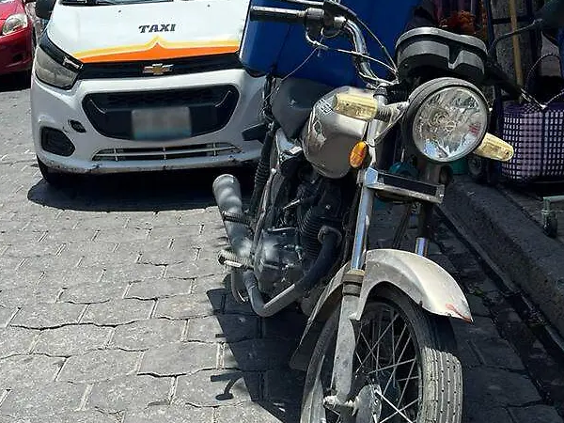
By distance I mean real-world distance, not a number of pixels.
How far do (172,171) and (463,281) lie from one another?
2338 mm

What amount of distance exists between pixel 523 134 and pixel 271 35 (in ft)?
6.81

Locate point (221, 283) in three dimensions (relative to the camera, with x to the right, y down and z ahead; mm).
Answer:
(-305, 360, 4498)

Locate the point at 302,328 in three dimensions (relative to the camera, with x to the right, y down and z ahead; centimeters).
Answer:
(8, 50, 391)

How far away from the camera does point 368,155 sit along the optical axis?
8.77 ft

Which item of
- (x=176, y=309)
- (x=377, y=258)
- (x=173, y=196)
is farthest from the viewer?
(x=173, y=196)

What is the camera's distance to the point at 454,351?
2.38 m

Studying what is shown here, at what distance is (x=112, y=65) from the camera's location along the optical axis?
5.67 m

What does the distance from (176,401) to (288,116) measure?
3.79 ft

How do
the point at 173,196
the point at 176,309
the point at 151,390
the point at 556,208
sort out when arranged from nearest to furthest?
the point at 151,390
the point at 176,309
the point at 556,208
the point at 173,196

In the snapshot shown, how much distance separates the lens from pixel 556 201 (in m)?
5.02

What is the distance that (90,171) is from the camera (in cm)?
577

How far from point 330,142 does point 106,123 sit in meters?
3.02

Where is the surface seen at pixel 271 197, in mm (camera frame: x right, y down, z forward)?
(-44, -55, 3592)

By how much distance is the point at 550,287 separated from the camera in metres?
4.00

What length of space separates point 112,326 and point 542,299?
6.28 feet

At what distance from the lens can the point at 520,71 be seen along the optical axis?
543cm

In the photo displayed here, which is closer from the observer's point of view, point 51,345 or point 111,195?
point 51,345

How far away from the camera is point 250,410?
328 centimetres

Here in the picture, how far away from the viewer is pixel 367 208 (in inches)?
104

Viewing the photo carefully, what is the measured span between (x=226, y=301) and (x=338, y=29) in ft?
5.65

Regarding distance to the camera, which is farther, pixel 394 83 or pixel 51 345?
pixel 51 345

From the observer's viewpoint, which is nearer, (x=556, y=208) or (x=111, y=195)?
(x=556, y=208)
